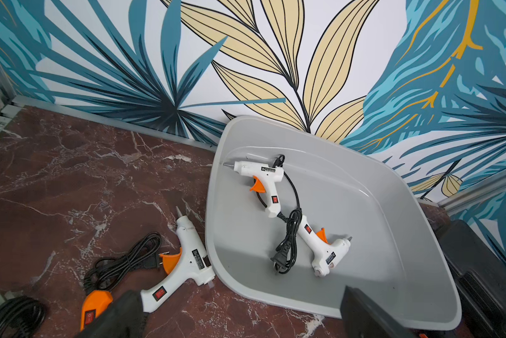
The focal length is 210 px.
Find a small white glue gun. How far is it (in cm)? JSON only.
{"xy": [266, 175], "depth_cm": 42.7}
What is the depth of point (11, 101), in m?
0.403
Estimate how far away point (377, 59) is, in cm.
36.8
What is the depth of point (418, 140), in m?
0.508
